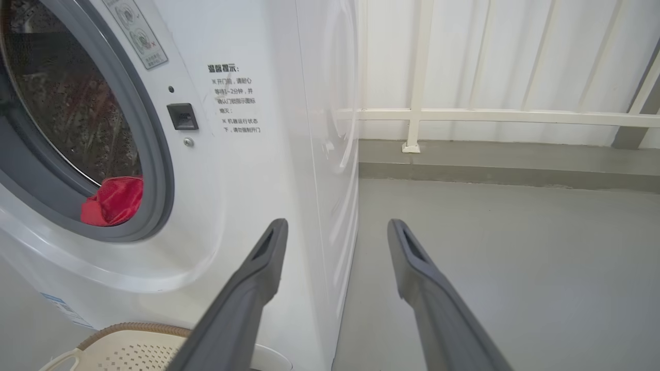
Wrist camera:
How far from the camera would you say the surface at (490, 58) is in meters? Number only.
0.841
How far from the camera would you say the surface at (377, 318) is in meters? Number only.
0.513
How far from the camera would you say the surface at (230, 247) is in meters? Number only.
0.251
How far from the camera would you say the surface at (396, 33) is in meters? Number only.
0.835
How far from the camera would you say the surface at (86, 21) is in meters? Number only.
0.179
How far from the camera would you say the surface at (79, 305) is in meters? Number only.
0.444
